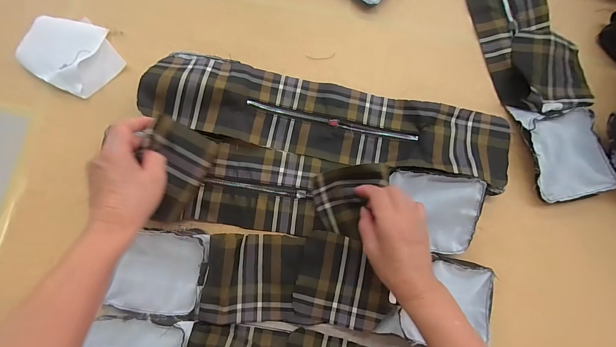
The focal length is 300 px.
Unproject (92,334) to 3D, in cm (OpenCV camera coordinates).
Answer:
(-27.6, 20.5, 37.8)

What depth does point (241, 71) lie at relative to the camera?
443mm

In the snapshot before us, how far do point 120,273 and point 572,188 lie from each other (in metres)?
0.646

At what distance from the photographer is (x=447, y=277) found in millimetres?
414

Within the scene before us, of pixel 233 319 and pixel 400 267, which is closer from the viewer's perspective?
pixel 400 267

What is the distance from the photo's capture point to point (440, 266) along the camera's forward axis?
1.353 ft

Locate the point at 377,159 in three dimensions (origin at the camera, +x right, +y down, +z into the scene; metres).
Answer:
(0.106, -0.021, 0.451)

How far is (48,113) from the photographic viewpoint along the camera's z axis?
44.4 cm

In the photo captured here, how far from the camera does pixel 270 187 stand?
0.436 metres

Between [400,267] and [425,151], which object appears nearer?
[400,267]

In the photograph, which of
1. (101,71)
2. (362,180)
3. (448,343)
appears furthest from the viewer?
(101,71)

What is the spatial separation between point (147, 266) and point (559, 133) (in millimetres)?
620

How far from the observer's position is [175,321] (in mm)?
391

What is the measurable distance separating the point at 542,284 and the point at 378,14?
0.482m

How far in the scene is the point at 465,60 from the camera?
469mm

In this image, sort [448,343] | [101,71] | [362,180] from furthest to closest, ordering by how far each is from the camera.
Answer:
[101,71] > [362,180] > [448,343]

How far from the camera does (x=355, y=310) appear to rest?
0.404 meters

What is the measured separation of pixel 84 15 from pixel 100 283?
437mm

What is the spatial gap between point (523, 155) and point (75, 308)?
0.568 metres

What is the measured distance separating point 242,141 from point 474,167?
0.337 meters

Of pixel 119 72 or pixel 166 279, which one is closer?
pixel 166 279

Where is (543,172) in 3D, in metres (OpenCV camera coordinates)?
(0.342, -0.001, 0.431)

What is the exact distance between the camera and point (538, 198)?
1.434 feet
